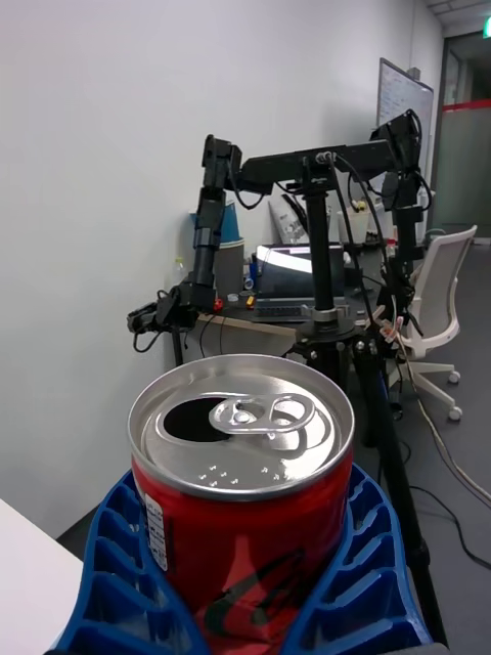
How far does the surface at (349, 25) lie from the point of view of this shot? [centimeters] 284.1
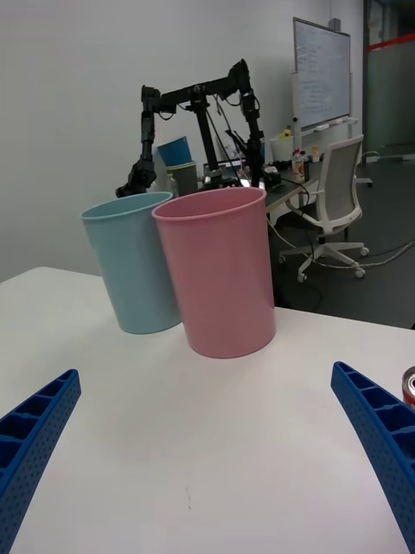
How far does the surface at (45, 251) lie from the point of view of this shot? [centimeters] 169.0
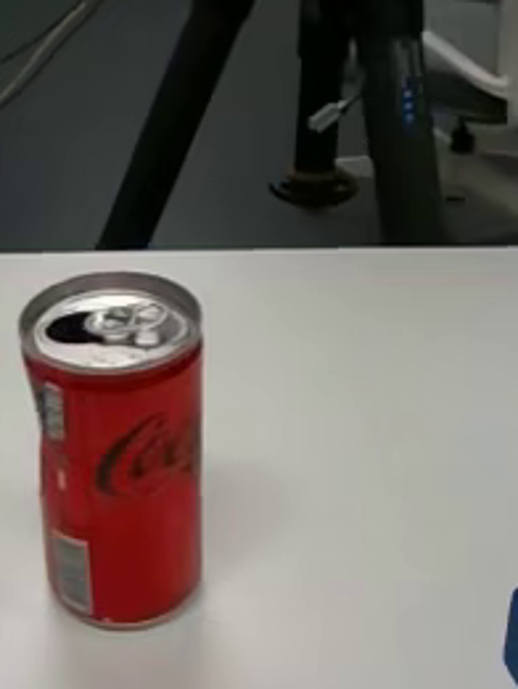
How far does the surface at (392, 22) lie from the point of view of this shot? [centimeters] 66.7
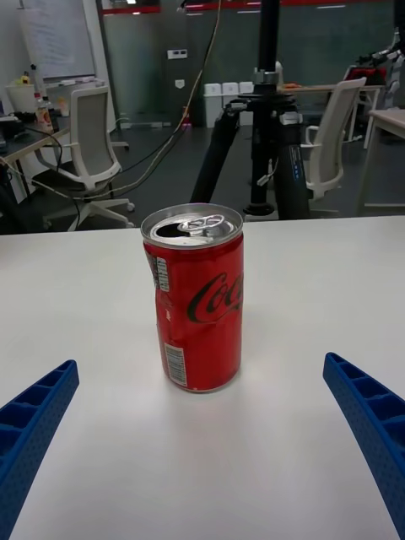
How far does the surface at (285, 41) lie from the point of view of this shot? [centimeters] 555.5
